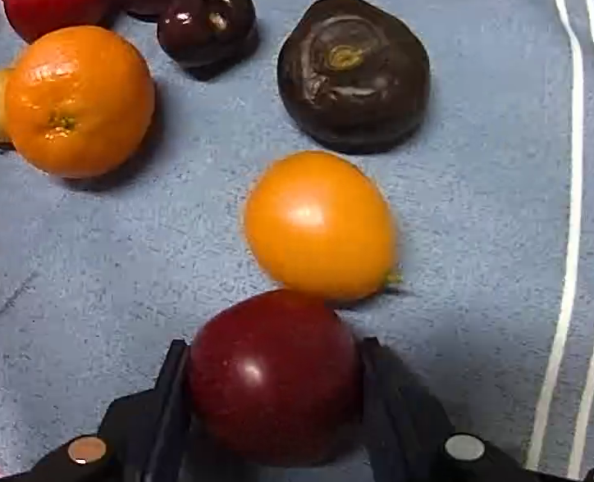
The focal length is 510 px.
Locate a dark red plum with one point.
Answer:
(276, 375)

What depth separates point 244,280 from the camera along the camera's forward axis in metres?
0.138

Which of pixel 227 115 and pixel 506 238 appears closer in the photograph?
pixel 506 238

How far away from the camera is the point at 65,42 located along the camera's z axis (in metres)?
0.123

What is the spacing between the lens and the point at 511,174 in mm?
140

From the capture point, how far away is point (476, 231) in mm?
136

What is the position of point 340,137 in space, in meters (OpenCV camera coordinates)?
(0.013, -0.029, 0.141)

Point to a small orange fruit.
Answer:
[320,225]

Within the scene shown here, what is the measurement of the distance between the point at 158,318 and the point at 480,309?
0.088 meters

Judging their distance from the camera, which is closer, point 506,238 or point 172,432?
point 172,432

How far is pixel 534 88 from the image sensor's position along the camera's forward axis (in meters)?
0.148

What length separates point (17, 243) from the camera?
0.143 metres

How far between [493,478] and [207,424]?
2.41 inches

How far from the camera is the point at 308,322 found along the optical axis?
106 millimetres

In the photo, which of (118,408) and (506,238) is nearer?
(118,408)

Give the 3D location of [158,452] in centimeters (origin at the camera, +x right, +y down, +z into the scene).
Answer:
(-2.4, 3.7, 8.0)

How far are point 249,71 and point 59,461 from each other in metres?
0.130

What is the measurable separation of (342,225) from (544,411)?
0.076 metres

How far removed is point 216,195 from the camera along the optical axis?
147mm
